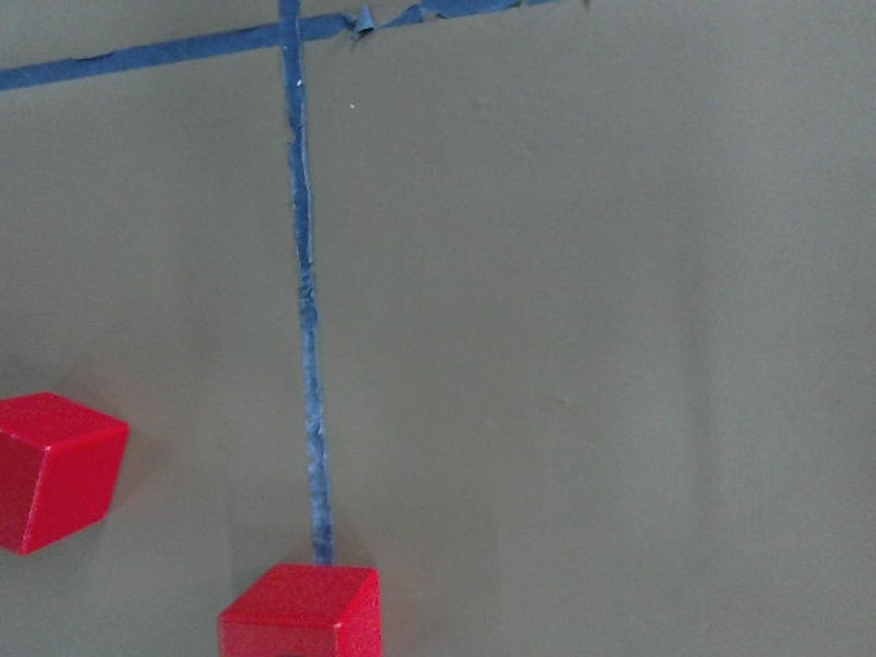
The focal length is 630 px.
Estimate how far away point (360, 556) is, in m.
0.282
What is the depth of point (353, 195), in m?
0.277
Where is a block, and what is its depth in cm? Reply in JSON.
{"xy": [62, 448], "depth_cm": 26.0}
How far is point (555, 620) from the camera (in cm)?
26.7
